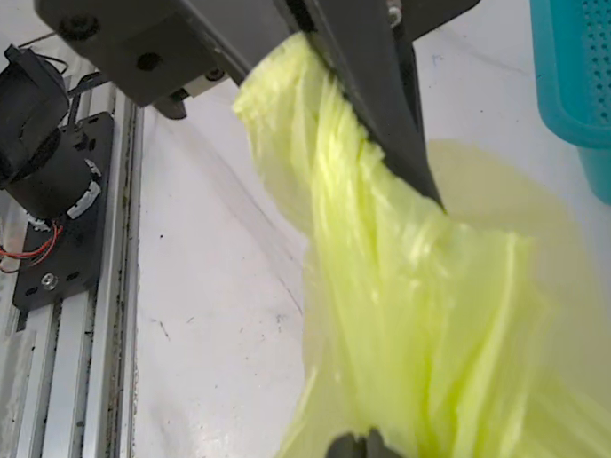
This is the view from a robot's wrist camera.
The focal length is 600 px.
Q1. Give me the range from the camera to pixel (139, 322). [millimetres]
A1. 476 mm

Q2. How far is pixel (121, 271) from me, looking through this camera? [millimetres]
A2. 510 mm

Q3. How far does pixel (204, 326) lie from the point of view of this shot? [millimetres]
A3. 454 mm

